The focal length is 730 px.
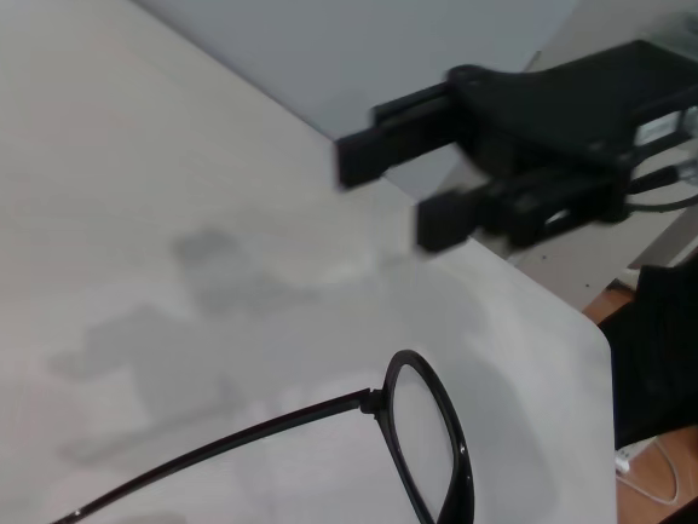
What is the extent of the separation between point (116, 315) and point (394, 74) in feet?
1.05

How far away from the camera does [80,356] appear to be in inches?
13.47

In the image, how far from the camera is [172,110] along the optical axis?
0.54 m

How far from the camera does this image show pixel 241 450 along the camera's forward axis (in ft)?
1.16

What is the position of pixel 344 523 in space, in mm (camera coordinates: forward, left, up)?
(354, 2, -125)

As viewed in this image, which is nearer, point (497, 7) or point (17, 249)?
point (17, 249)

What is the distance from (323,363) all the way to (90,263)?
5.54 inches

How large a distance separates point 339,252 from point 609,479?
9.27 inches

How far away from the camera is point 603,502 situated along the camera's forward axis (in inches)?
18.65

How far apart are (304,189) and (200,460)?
0.27 m

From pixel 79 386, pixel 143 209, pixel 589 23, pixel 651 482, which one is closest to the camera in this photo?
pixel 79 386

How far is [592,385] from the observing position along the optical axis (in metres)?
0.57

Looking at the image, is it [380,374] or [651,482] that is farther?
[651,482]

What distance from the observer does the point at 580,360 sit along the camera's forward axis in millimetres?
590

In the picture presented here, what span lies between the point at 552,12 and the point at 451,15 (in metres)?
0.07

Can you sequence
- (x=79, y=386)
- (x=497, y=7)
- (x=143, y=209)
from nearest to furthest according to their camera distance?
(x=79, y=386) < (x=143, y=209) < (x=497, y=7)

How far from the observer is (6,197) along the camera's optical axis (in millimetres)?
389

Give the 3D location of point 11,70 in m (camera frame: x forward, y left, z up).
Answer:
(0.468, 0.214, 0.121)

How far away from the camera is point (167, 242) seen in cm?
43.0

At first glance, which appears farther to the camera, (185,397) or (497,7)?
(497,7)

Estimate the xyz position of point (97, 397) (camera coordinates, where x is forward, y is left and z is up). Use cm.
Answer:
(33.1, 11.3, -6.1)

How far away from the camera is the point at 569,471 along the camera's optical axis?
0.48 meters

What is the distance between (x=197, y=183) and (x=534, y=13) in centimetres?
27.0
